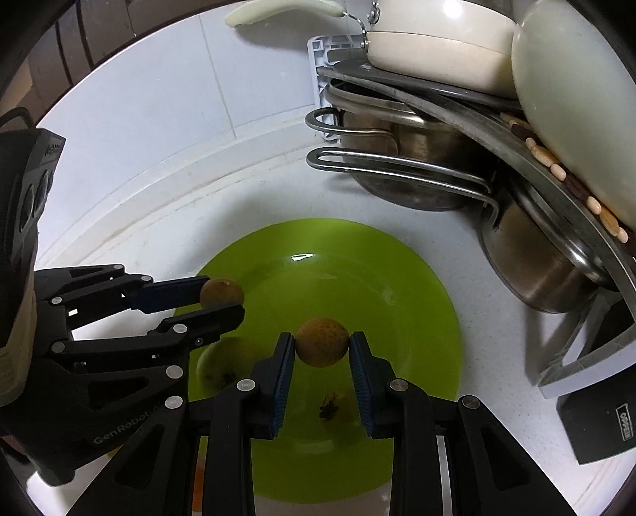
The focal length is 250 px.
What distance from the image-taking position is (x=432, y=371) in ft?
0.459

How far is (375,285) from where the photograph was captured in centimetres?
18.9

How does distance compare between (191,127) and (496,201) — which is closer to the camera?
(496,201)

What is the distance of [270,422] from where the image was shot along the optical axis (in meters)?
0.066

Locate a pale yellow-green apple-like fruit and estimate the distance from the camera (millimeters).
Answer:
(219,363), 124 millimeters

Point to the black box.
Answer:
[596, 421]

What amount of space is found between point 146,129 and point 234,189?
16.0cm

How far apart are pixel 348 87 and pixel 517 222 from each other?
7.56 inches

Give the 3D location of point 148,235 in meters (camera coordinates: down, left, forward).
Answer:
(-0.052, 0.239, 0.273)

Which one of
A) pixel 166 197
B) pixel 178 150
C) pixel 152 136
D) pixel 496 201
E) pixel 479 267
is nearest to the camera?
pixel 496 201

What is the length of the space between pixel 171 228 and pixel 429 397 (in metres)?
0.324

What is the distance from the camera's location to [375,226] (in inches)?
9.21

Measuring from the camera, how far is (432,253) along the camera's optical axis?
0.685 ft

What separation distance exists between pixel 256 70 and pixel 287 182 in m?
0.166

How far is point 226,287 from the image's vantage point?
145 millimetres

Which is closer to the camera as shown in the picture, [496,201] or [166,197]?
[496,201]

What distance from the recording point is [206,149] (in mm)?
283

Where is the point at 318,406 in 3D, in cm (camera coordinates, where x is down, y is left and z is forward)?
(8.9, 0.2, 14.5)

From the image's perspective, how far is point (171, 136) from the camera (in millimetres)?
247
